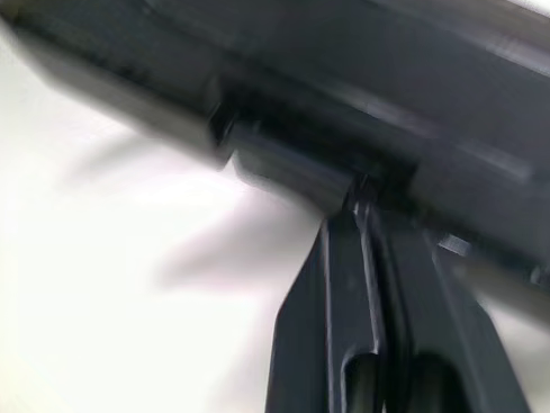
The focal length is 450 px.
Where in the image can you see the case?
[395, 68]

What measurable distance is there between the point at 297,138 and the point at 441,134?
0.098 ft

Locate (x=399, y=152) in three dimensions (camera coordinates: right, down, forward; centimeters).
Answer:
(2.5, -1.1, 8.8)

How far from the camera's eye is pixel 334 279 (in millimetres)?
65

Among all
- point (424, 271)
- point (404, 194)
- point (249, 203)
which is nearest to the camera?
point (424, 271)

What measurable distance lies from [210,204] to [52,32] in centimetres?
5.7

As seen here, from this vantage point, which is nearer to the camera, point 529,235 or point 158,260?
point 529,235

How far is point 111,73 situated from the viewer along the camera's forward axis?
0.100 meters

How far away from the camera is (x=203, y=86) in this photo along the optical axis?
94 millimetres

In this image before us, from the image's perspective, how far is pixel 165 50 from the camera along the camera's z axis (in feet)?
0.317

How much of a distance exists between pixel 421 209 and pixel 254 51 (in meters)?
0.048

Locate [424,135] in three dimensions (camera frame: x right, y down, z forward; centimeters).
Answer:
(3.1, -1.5, 8.9)

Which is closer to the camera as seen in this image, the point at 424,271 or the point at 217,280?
the point at 424,271

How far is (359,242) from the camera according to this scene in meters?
0.071

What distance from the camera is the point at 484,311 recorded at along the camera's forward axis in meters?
0.061

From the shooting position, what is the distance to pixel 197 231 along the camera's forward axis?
12.9cm

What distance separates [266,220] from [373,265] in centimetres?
5.9

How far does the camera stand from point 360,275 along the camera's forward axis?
65 mm
